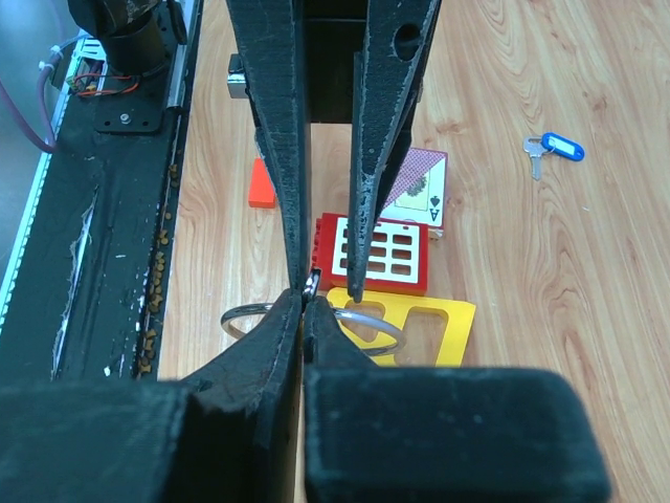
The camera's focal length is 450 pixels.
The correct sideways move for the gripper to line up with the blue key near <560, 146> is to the right.
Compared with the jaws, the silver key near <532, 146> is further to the right in the image.
